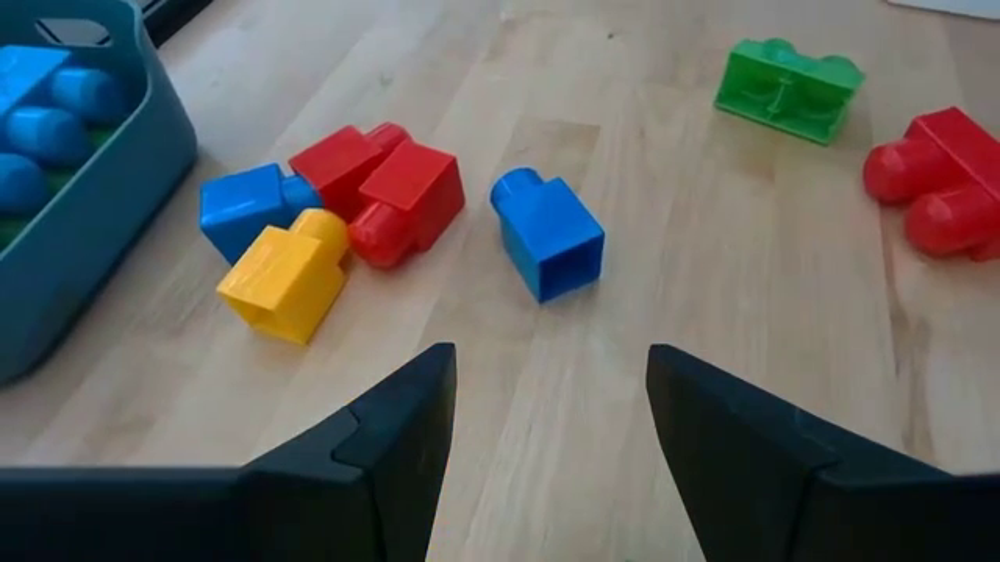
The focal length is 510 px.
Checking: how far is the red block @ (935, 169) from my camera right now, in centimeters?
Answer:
About 21.8 cm.
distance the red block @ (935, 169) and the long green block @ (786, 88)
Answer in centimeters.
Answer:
Around 7.7 cm.
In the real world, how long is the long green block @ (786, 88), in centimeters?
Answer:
I make the long green block @ (786, 88) about 6.2 cm.
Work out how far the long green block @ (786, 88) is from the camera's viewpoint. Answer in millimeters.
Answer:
The long green block @ (786, 88) sits about 258 mm away.
